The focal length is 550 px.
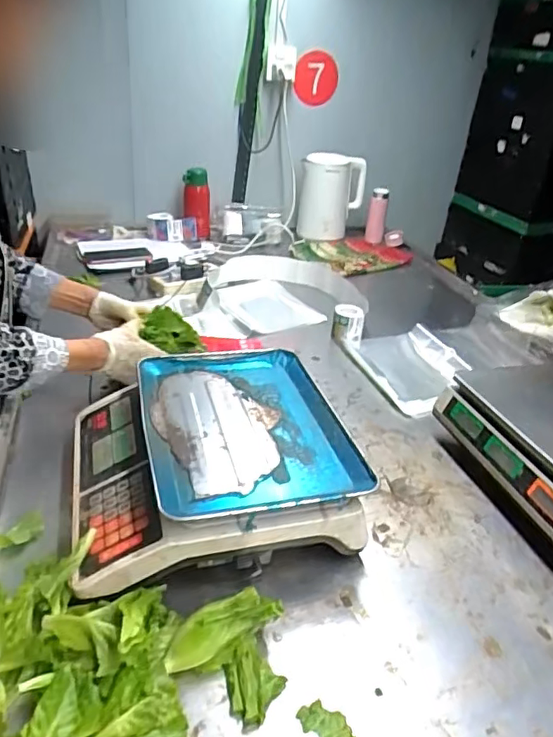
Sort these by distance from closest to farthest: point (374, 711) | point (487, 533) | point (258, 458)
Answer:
point (374, 711) < point (258, 458) < point (487, 533)

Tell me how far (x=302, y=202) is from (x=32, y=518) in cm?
132.7

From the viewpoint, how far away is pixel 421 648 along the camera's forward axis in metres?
0.555

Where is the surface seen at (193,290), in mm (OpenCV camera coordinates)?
(-199, -187, 1311)

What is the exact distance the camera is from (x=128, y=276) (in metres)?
1.408

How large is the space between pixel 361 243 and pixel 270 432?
49.30 inches

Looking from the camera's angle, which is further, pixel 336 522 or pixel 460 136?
pixel 460 136

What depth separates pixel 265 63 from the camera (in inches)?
61.51

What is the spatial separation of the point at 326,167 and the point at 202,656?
1.459 metres

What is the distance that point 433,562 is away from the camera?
0.654m

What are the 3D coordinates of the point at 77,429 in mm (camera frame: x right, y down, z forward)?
(-279, 86, 774)

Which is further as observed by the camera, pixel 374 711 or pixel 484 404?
pixel 484 404

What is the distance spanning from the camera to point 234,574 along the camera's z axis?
1.957 ft

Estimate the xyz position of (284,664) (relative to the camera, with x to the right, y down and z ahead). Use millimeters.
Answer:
(8, 285, 528)

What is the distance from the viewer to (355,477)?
0.617 metres

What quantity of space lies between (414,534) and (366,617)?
0.142 m

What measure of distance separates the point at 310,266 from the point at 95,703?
1.150 meters

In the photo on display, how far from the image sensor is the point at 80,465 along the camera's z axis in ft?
2.322

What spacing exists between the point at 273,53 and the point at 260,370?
1.159 meters

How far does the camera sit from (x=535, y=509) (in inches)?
26.30

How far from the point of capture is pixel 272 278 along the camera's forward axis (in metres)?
1.434

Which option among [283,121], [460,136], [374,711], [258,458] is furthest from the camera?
[460,136]

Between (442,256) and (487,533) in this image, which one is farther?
(442,256)
